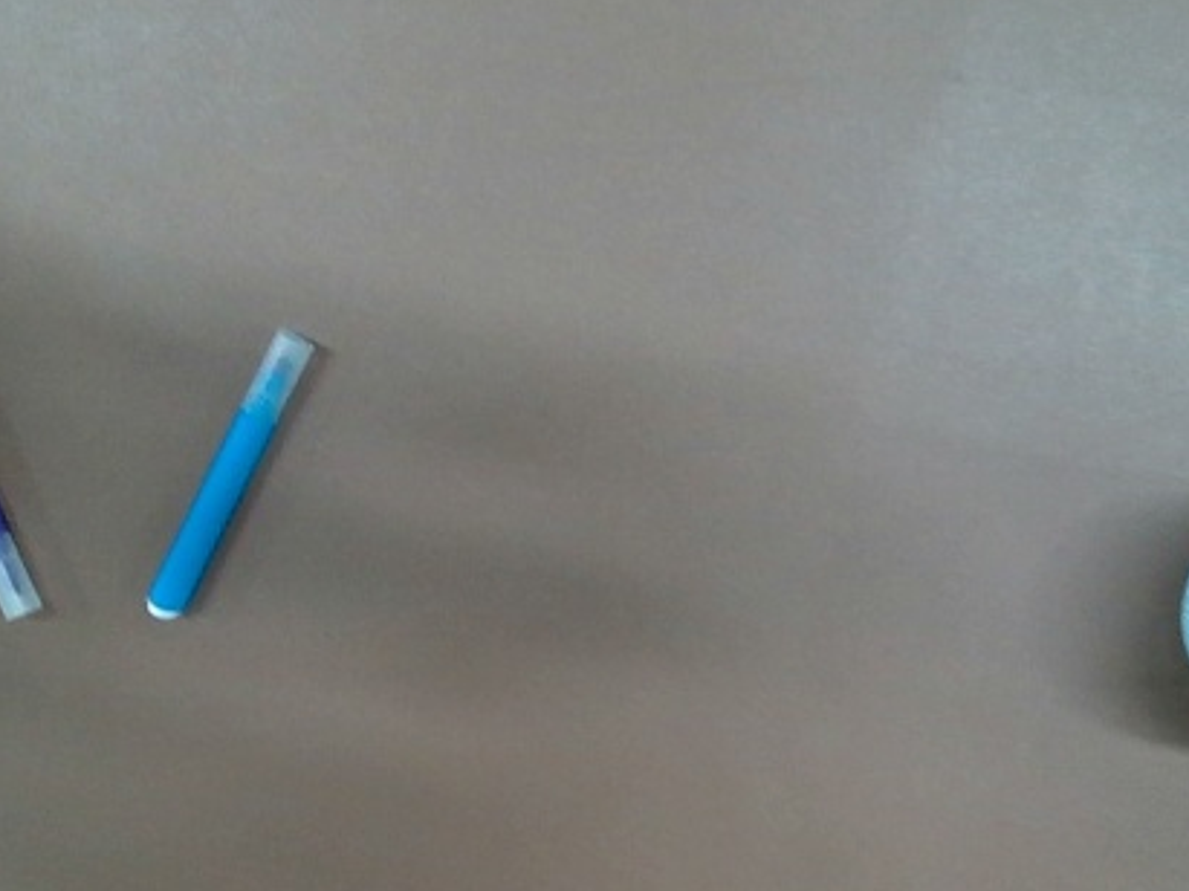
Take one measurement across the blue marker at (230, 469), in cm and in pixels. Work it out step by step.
Actual size ≈ 13.2 cm
Edges: (157, 617), (298, 335)
Apparent size = √((298 − 157)² + (617 − 335)²) = 315 px
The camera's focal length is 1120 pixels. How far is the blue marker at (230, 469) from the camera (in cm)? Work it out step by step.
Depth = focal length × actual size / apparent size = 1120 × 13.2 / 315 = 46.9 cm
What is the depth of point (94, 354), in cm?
45.3
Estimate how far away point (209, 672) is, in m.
0.477
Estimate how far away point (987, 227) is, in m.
0.379
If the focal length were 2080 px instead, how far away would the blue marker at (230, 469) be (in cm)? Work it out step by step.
Depth = focal length × actual size / apparent size = 2080 × 13.2 / 315 = 87.2 cm
